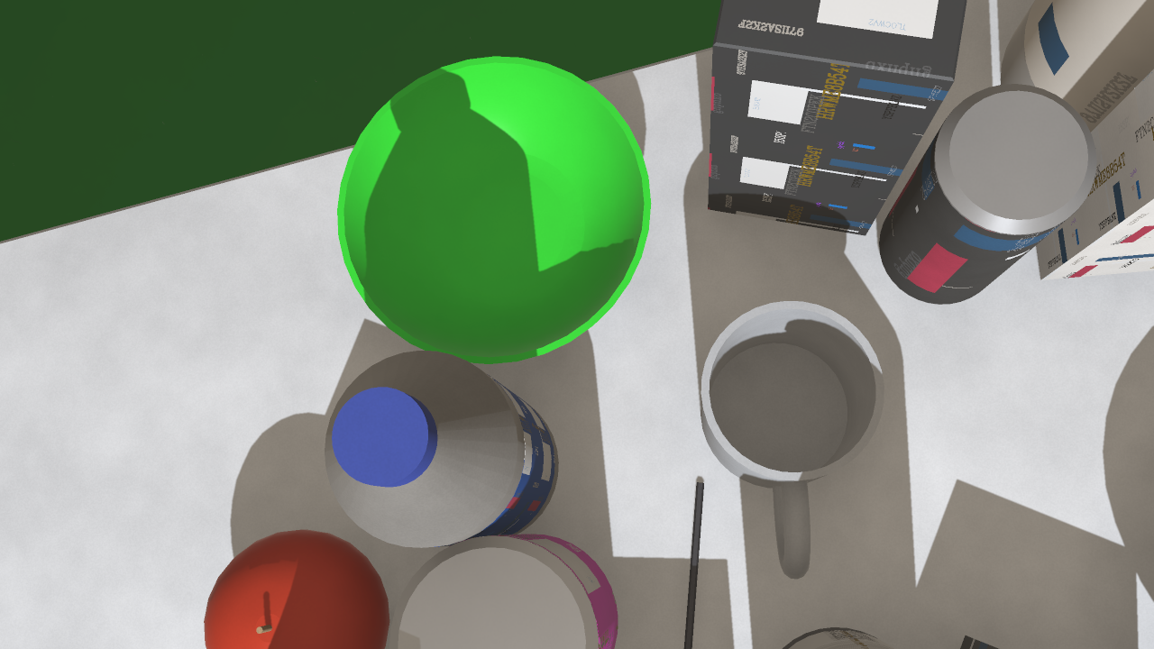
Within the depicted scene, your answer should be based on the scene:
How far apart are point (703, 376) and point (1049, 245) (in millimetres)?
174

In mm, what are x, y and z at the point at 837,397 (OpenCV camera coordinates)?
(114, 32, 515)

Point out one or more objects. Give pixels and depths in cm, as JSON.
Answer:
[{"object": "bowl", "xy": [494, 209], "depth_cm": 54.5}, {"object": "can", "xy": [987, 192], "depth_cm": 39.3}]

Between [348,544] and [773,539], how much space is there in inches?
7.17

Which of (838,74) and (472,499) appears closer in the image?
(838,74)

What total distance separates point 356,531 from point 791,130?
0.868ft

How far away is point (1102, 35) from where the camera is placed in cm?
42.3

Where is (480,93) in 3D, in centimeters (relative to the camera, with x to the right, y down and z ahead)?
(-4.4, -10.4, 53.2)

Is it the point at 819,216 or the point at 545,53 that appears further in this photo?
the point at 545,53

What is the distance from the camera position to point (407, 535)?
0.40m

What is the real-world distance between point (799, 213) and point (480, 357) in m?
0.15

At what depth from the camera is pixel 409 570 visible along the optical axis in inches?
20.68

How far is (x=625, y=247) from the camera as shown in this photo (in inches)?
20.16

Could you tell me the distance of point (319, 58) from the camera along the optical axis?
1.46 m

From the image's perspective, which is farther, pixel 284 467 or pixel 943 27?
pixel 284 467

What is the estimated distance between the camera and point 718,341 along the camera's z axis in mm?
441

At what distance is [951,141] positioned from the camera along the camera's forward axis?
0.40m

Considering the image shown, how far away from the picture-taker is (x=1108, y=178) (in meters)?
0.43
